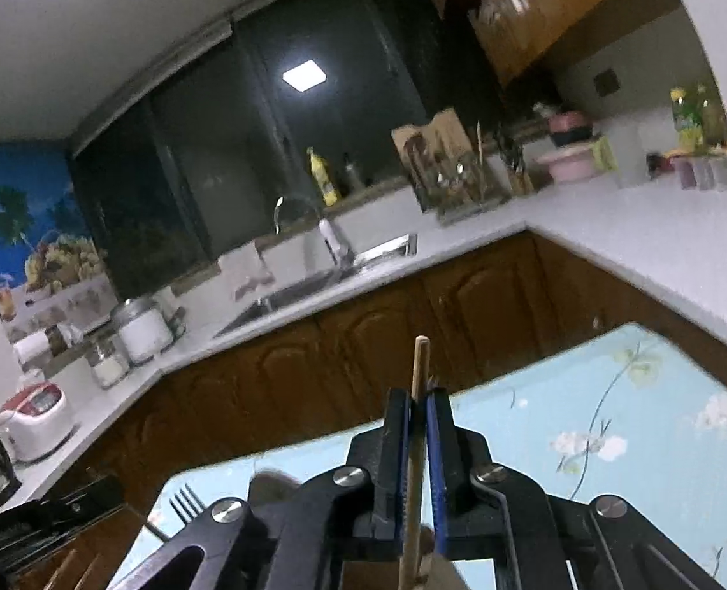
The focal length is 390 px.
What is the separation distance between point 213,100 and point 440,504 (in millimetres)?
2210

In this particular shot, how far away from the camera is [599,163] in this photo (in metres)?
0.878

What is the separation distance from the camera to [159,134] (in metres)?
1.893

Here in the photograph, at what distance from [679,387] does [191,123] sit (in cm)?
226.8

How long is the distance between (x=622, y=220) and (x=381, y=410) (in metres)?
0.978

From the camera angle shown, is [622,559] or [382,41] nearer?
[622,559]

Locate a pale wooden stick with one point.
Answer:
(421, 363)

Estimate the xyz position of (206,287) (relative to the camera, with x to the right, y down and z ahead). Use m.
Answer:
(-0.808, -0.036, 1.906)

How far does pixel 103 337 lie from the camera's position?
1630mm

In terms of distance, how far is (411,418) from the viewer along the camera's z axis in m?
0.117

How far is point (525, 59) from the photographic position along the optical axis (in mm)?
1113

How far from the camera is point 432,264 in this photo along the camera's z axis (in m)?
1.154

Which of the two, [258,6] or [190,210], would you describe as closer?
[258,6]

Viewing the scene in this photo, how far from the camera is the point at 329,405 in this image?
4.413ft

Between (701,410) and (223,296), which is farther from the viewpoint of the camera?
(223,296)

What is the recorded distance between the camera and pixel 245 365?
52.82 inches

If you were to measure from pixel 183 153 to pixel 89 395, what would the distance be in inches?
52.92

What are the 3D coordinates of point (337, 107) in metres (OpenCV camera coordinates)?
(-0.144, -0.892, 1.730)
